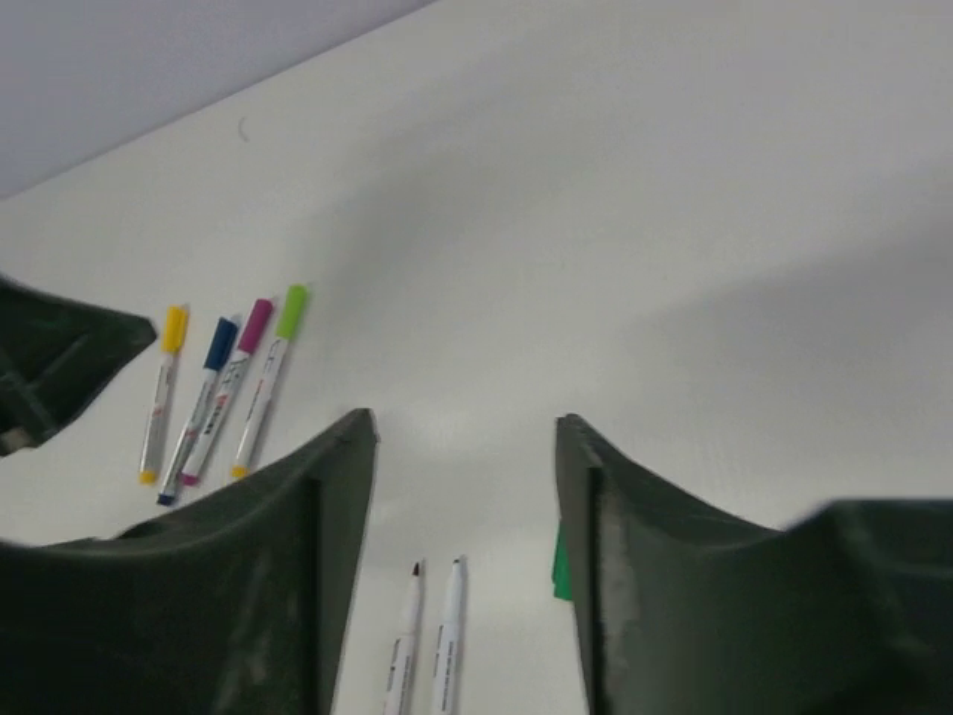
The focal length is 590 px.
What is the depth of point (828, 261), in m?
0.294
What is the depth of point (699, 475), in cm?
28.1
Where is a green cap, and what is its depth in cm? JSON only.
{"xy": [295, 298], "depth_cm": 42.3}
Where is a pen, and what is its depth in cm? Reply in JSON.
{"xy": [176, 319], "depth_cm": 46.6}
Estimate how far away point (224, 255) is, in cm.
48.2
